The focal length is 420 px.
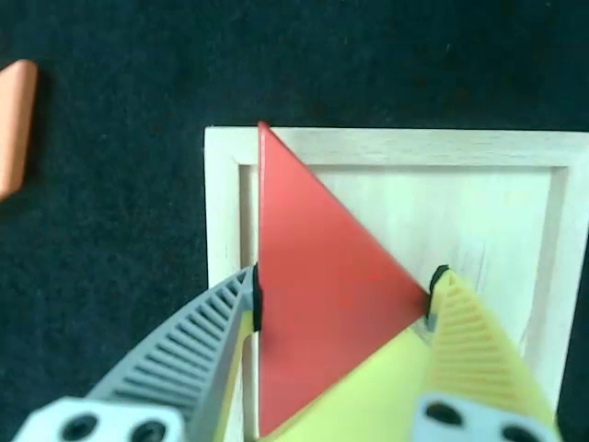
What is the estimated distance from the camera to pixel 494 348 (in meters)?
0.092

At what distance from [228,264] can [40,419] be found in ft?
0.222

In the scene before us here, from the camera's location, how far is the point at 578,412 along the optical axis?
15.9cm

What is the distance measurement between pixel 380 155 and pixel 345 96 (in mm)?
21

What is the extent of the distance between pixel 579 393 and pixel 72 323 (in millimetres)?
184

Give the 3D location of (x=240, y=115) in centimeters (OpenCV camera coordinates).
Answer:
(-1.4, -3.1, 12.7)

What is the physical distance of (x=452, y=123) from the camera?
0.132m

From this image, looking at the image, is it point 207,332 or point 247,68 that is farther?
point 247,68

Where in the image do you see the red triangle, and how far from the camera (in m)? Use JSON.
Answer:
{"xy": [313, 277], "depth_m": 0.115}

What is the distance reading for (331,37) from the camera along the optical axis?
124 mm

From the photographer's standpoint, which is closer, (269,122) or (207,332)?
(207,332)

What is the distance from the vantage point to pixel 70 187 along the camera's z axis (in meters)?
0.127

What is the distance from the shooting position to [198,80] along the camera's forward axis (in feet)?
0.407

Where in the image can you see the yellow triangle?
[368, 388]

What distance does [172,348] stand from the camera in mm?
91

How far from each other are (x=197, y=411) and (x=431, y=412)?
42mm

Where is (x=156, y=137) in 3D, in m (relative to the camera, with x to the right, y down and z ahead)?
(-0.039, -0.024, 0.127)

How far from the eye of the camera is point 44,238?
0.129 m
